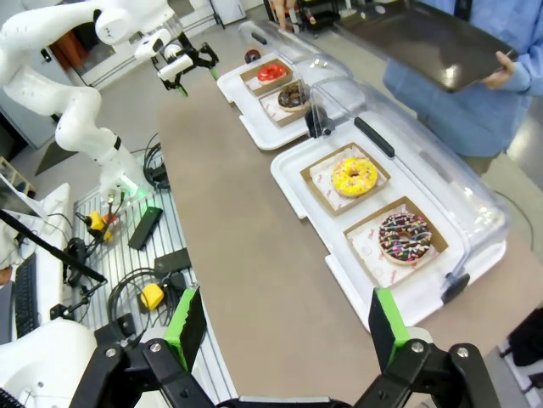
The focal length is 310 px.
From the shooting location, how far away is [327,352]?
1.520ft

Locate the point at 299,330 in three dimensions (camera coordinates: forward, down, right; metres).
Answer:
(0.497, 0.203, 0.041)

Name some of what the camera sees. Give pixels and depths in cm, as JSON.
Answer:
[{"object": "yellow donut", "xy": [355, 175], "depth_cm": 61.0}]

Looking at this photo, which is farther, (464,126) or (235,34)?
(235,34)

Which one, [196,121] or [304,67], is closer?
[304,67]

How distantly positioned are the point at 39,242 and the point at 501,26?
3.601 feet

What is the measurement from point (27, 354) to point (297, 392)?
476 mm

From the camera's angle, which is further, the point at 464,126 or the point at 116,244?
the point at 116,244

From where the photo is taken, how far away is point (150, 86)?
3.076 m

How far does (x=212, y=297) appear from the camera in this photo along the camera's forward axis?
571 mm

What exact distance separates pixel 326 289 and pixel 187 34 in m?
4.296

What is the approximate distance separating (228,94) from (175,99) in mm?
264

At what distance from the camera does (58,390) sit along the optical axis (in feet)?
1.228

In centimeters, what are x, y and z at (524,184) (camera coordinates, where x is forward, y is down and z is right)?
(139.9, -15.3, 147.8)

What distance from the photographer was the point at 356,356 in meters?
0.446

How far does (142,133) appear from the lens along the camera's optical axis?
8.249ft

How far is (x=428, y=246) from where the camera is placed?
1.570ft

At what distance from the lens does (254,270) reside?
1.907 ft
